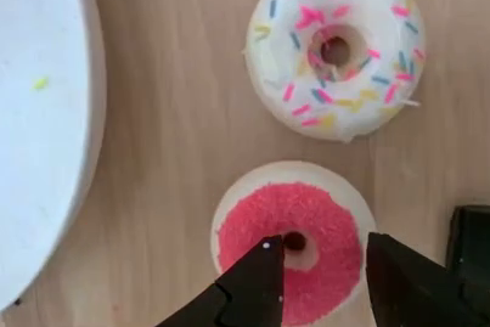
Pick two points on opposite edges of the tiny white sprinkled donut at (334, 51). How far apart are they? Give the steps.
Actual size: about 4.9 cm
Edge pixels: (258, 94), (412, 1)
Size in pixels = sqrt((412 - 258)^2 + (94 - 1)^2) = 180 px
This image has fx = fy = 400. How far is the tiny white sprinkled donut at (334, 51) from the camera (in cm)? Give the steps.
Distance from the camera = focal length * actual size / size in pixels = 400 * 4.9 / 180 = 10.9 cm
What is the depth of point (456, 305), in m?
0.065
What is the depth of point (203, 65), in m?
0.129
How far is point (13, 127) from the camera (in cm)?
12.7
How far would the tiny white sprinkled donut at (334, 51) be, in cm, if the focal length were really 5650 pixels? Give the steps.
Distance from the camera = focal length * actual size / size in pixels = 5650 * 4.9 / 180 = 153.8 cm
